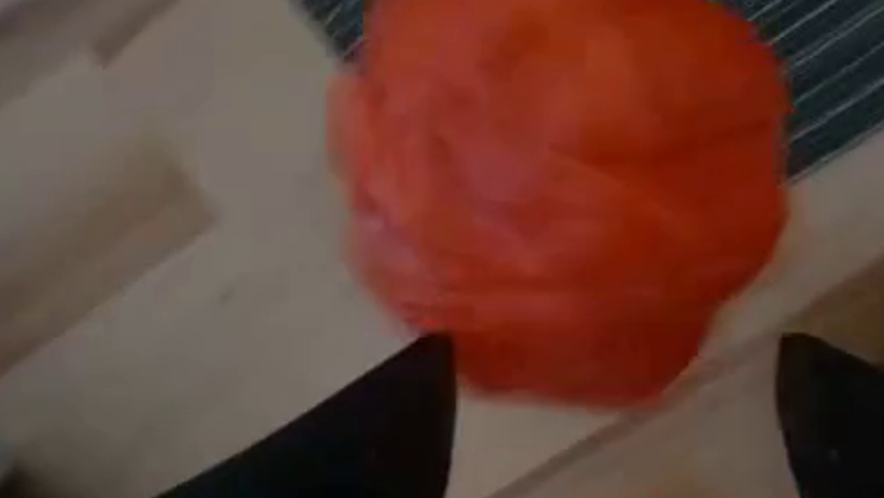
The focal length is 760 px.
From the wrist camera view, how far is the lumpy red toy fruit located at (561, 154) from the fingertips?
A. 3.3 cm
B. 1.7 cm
A. 3.3 cm
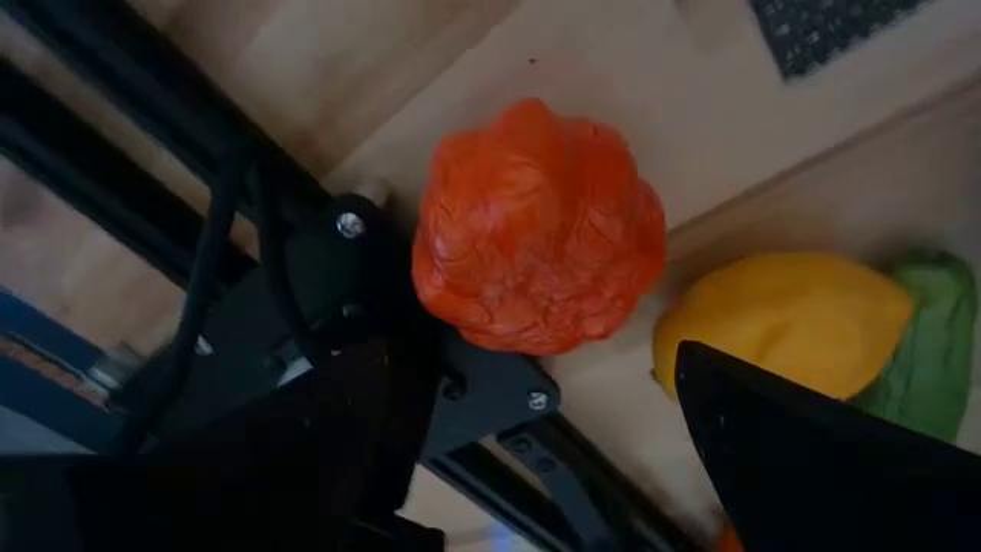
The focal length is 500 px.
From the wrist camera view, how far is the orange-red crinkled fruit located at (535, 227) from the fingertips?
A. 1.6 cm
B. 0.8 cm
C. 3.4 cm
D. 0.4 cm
C. 3.4 cm
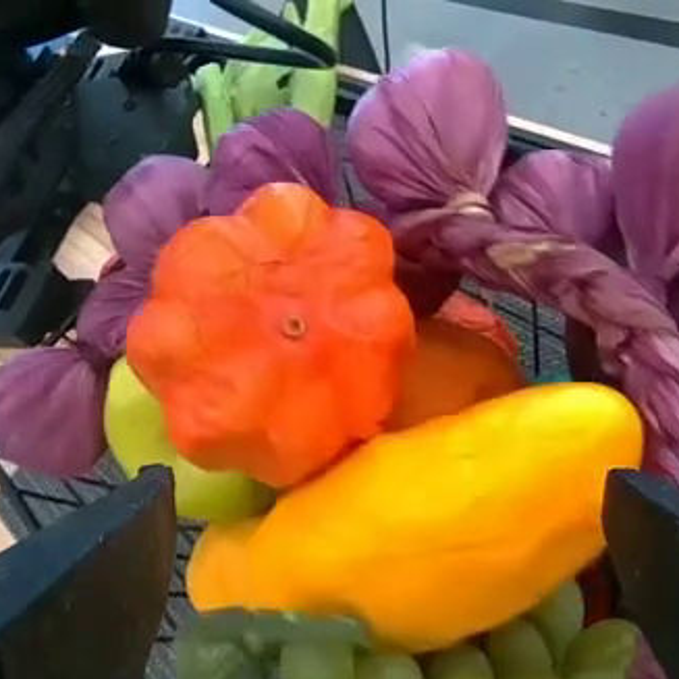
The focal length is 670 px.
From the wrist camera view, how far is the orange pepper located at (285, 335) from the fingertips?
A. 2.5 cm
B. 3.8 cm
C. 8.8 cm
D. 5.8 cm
D. 5.8 cm
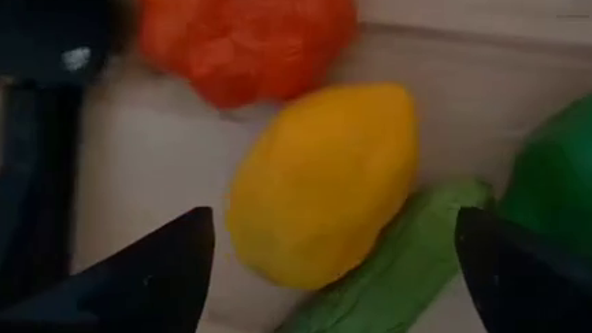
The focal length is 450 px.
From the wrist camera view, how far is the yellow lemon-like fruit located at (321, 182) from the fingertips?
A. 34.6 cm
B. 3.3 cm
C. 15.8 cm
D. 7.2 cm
B. 3.3 cm
